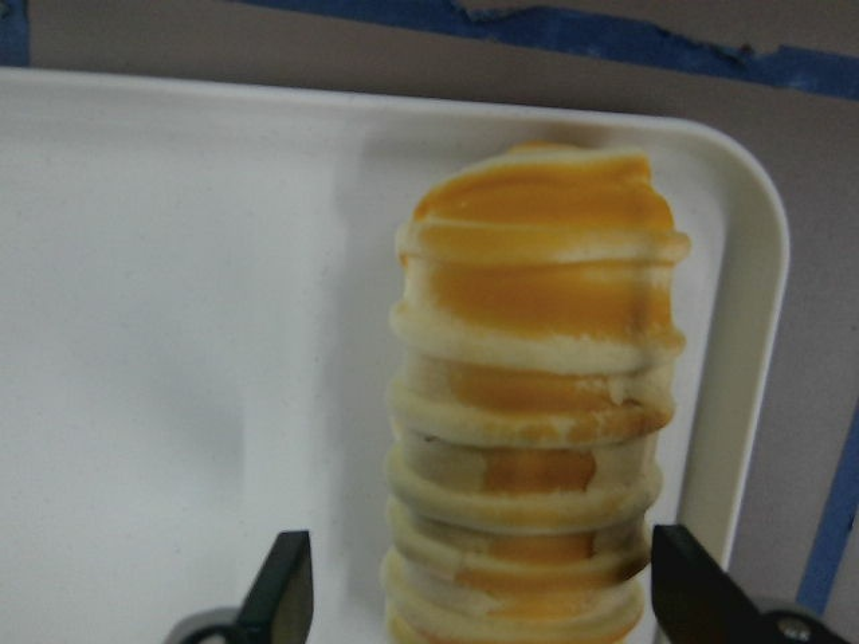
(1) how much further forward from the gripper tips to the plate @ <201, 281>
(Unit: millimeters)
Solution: roughly 10 mm
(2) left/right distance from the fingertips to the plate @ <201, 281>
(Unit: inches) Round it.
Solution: left 3 in
